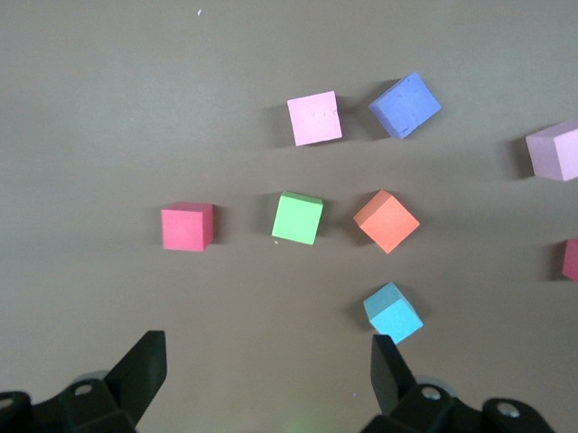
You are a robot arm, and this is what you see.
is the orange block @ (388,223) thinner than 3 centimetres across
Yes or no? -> no
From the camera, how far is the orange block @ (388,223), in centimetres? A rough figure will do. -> about 49 centimetres
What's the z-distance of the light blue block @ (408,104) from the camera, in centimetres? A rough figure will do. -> about 45 centimetres
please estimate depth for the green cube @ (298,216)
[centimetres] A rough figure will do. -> about 49 centimetres
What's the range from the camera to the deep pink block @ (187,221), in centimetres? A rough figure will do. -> about 50 centimetres
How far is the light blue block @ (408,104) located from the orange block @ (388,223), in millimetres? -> about 160 millimetres
